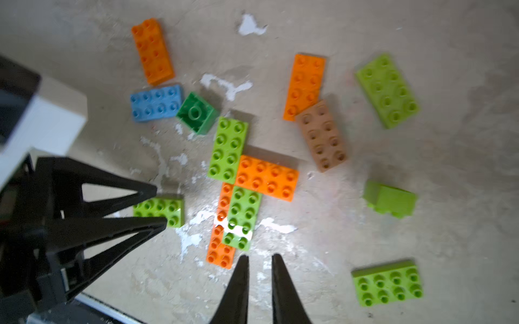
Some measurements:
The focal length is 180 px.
> How much does the green square at 381,79 measure along its longest side?
It comes to about 6.2 centimetres.
> Distance from camera: which is greater, the green square at 381,79 or the lime green brick at 157,207?
The lime green brick lies farther out.
